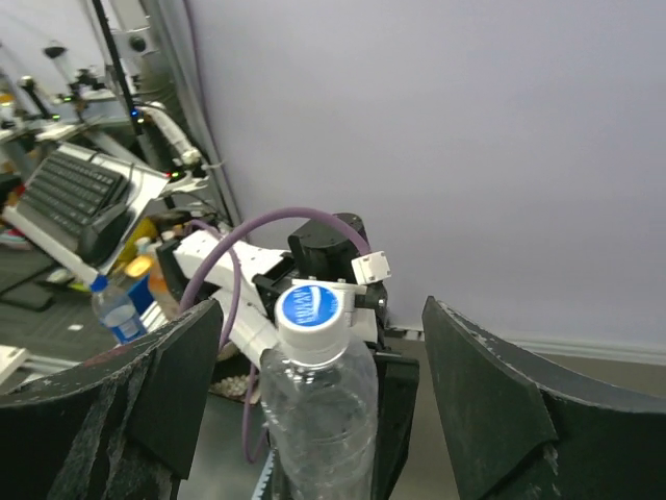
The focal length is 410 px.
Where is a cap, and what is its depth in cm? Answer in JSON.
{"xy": [313, 333], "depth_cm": 17.0}
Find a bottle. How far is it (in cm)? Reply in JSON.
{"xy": [317, 382], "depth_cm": 18.8}
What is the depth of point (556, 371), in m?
0.086
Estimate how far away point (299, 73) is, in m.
0.630
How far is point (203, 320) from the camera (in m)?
0.125
